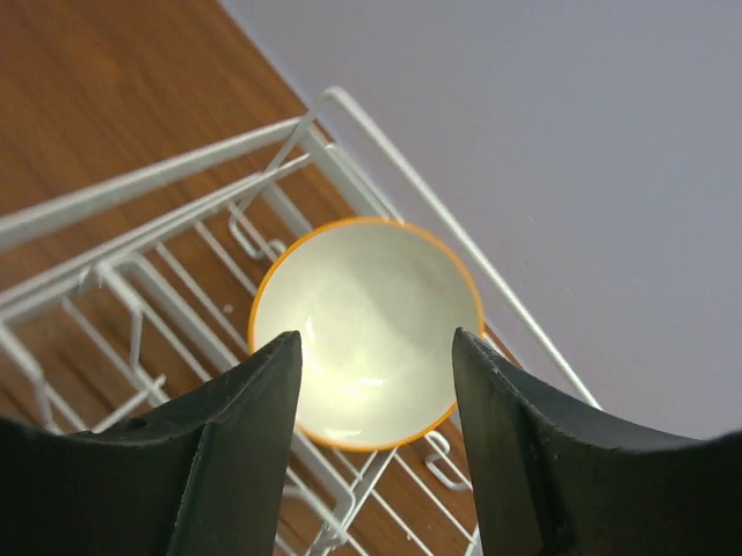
The gap from the gripper tips to the white bowl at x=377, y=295 is around 3.5 inches.
Along the tool axis, the dish rack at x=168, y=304 sits beyond the tool tip by 1.8 inches.
The lateral offset of the dish rack from the gripper fingertips is 3.8 inches to the left.
